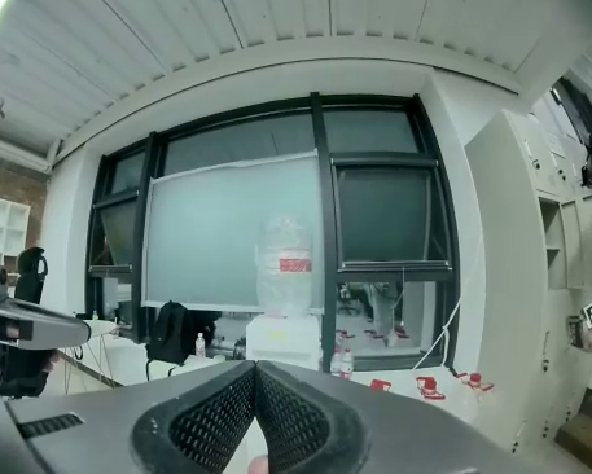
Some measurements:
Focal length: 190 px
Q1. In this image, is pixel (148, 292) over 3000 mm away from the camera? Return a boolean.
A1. False

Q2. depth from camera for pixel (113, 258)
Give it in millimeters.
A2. 1571 mm.

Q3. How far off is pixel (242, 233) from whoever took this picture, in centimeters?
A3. 149.7 cm.

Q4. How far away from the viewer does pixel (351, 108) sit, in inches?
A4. 67.0 in.

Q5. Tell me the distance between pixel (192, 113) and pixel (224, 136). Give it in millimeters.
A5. 426 mm.

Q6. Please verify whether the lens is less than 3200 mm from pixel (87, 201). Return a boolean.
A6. True

